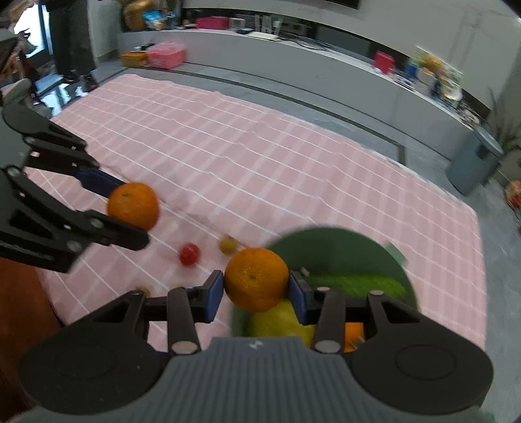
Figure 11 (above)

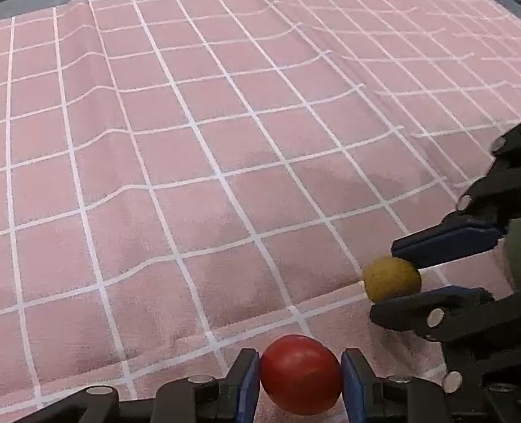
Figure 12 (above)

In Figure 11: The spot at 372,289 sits 225 millimeters from the camera.
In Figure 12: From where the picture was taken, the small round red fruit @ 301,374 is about 147 millimeters away.
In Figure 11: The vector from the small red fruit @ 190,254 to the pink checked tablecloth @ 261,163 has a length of 214 millimeters.
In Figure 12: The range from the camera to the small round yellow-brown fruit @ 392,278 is 191 millimeters.
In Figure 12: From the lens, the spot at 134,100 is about 288 millimeters away.
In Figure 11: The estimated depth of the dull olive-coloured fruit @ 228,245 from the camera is 302 millimeters.
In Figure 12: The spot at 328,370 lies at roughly 149 millimeters from the camera.
